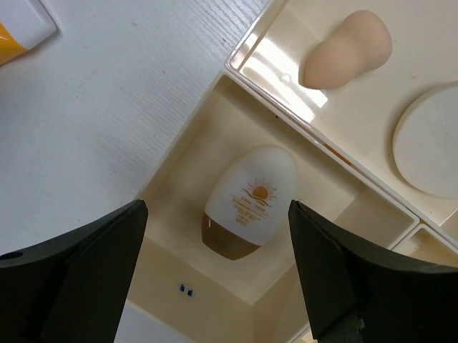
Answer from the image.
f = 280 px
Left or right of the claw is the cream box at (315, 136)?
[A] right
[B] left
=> A
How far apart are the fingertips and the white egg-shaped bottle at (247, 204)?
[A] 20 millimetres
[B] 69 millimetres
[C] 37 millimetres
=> B
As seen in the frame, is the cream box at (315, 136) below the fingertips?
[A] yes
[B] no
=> B
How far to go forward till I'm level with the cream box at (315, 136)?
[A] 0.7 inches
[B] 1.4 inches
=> B
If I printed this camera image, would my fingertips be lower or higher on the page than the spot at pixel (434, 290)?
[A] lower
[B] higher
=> B
